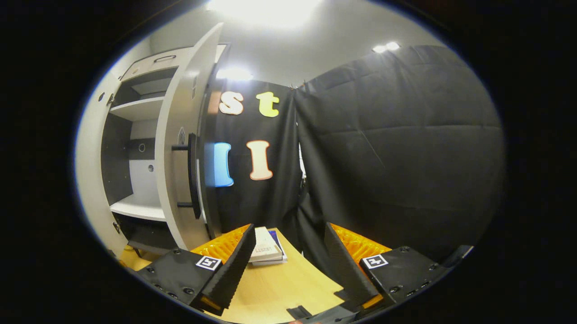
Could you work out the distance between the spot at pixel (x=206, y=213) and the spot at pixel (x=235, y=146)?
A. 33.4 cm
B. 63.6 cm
B. 63.6 cm

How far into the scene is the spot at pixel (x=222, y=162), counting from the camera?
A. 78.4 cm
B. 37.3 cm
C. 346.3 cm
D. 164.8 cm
A. 78.4 cm

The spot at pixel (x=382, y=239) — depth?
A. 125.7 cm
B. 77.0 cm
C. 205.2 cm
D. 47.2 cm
D. 47.2 cm

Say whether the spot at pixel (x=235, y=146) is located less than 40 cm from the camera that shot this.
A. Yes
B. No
B. No

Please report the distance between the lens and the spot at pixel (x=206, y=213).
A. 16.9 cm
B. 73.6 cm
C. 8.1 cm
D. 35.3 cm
D. 35.3 cm

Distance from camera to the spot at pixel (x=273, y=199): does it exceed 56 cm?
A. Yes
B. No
A. Yes

